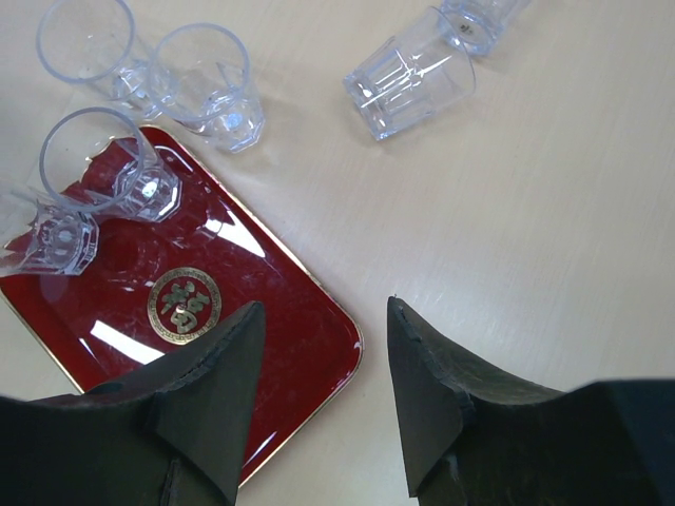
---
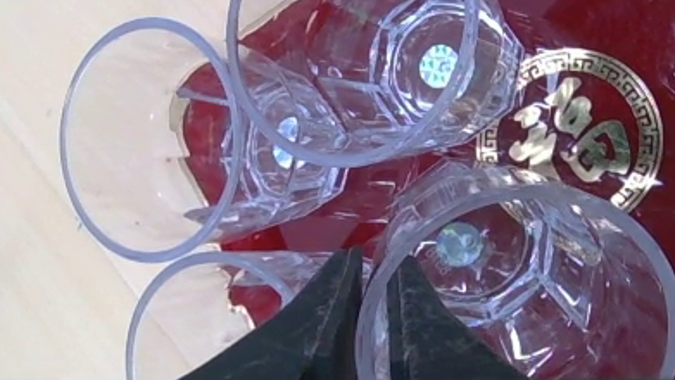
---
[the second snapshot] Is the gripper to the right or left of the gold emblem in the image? left
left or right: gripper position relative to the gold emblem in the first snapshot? right
